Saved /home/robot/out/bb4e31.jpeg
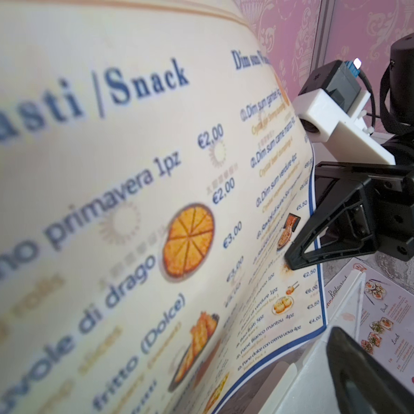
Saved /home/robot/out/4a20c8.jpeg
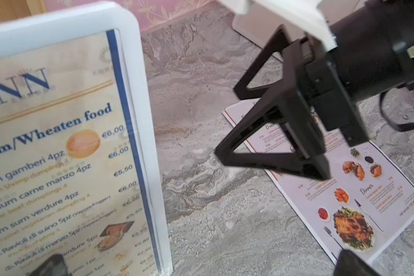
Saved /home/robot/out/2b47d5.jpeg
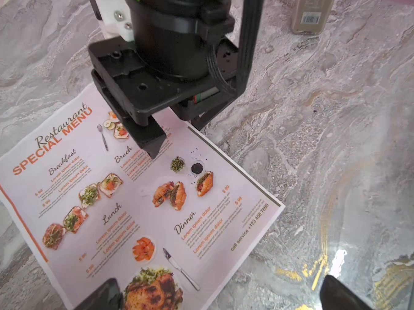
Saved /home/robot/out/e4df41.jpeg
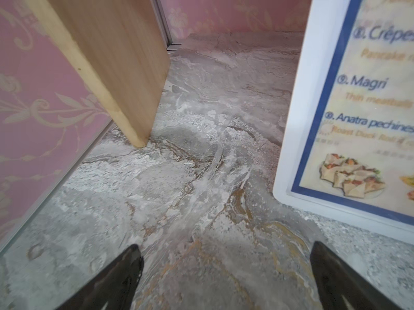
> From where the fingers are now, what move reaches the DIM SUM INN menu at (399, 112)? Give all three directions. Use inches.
3.1 to the right, 2.7 up, 0.7 forward
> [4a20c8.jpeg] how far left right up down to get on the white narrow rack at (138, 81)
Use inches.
1.5 to the left, 1.2 up
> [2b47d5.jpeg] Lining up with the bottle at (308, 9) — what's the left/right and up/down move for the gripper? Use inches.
4.4 to the right, 5.6 up
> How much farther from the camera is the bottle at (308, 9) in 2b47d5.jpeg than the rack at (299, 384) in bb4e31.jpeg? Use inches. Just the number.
1.9
